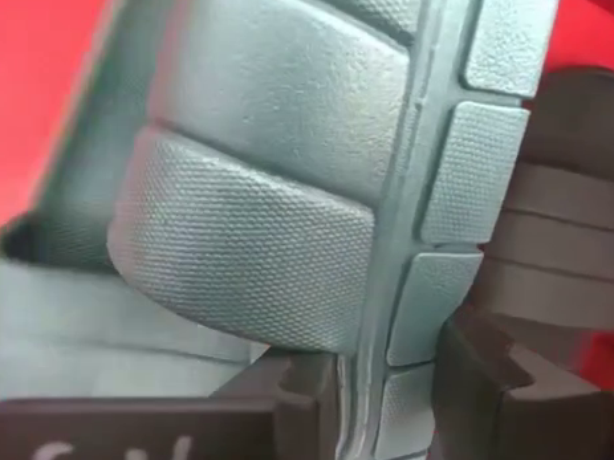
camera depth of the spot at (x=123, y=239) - 7.5 cm.
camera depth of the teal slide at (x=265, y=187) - 6.8 cm.
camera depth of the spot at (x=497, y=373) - 6.2 cm.
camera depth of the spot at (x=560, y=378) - 5.9 cm.
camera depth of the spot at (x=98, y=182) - 16.4 cm.
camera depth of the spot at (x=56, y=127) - 19.6 cm.
